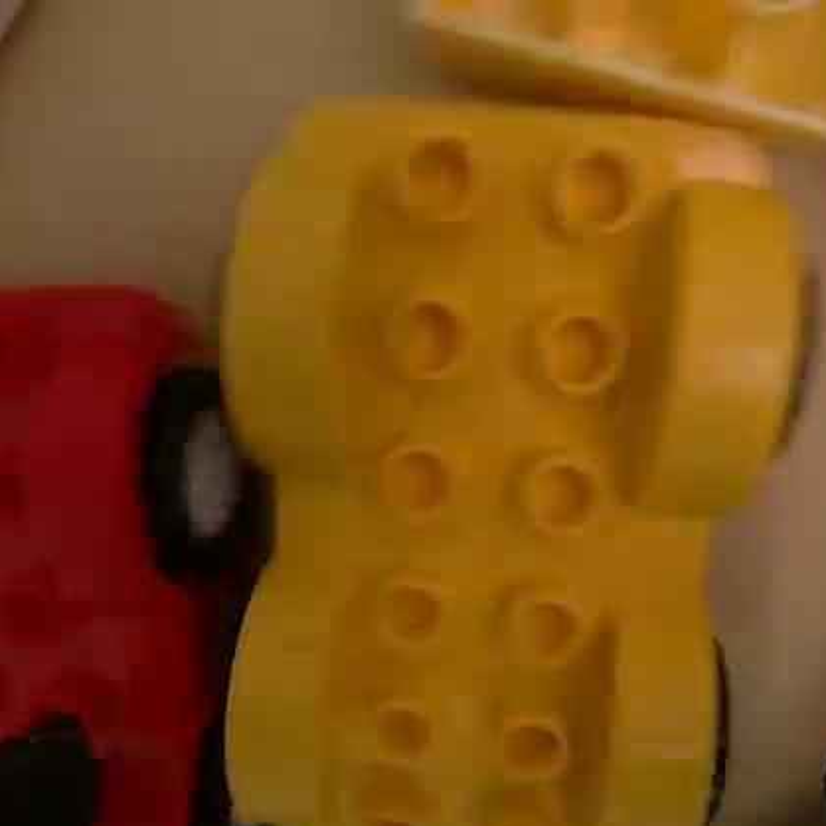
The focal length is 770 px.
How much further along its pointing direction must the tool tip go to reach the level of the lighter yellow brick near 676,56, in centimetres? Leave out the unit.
1.8
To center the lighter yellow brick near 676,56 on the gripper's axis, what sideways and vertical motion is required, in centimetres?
2.1 right; 7.7 up
